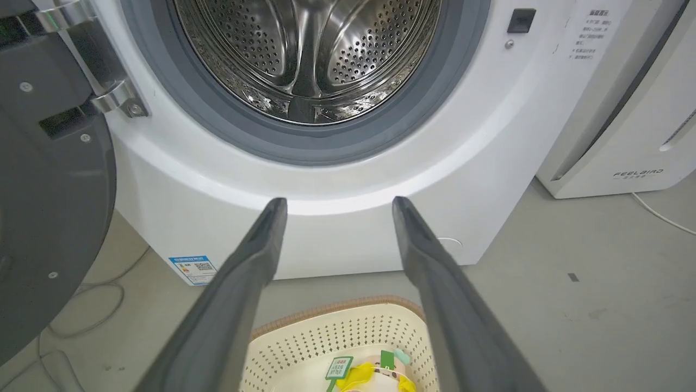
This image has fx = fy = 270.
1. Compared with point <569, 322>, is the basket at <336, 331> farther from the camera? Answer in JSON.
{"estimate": false}
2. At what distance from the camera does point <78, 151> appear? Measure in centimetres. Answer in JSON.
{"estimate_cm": 24.3}
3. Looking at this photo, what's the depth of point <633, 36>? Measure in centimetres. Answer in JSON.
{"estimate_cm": 46.2}
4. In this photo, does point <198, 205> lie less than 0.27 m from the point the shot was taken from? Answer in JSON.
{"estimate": false}
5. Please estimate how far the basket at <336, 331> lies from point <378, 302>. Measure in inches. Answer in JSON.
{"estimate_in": 3.6}
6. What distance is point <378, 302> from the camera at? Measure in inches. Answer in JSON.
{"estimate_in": 15.5}
